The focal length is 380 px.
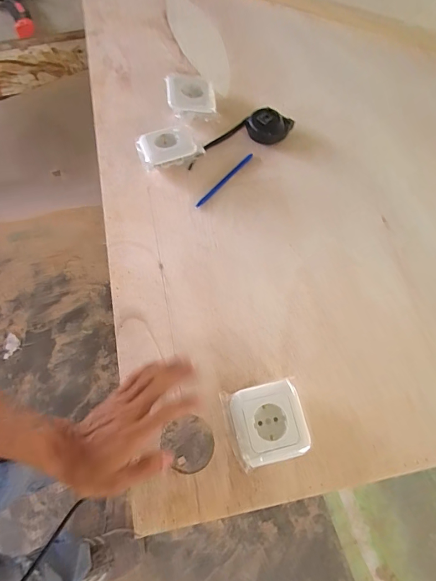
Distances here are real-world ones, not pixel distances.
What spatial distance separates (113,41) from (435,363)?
0.78 meters

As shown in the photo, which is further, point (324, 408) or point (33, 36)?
point (33, 36)

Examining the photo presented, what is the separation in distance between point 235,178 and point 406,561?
120.3 centimetres

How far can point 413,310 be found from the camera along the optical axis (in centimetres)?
54.0

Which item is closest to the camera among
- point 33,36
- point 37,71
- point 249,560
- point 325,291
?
point 325,291

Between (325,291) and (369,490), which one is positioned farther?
(369,490)

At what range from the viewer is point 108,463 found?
0.39 meters

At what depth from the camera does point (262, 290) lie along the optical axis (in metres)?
0.54

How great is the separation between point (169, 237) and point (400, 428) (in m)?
0.40

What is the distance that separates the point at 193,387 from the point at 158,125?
1.363ft

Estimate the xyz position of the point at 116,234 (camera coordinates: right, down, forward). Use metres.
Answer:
(-0.156, -0.087, 0.565)

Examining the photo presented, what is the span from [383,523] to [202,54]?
1.33 meters

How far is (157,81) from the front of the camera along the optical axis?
2.126 ft

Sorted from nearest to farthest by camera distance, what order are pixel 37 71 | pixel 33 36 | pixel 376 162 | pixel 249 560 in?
pixel 376 162 < pixel 33 36 < pixel 37 71 < pixel 249 560

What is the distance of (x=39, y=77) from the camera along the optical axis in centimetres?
84.8

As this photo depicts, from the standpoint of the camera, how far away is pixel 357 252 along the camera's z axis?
0.56 meters

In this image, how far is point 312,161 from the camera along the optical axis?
0.60 m

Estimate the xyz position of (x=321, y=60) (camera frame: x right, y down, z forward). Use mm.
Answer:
(192, -430, 672)

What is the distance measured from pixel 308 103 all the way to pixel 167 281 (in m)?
0.41

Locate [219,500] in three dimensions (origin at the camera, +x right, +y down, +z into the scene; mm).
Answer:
(2, 239, 452)

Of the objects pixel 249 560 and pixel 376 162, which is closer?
pixel 376 162

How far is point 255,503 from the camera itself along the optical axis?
1.476 ft

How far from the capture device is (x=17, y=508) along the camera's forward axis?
114.6 centimetres
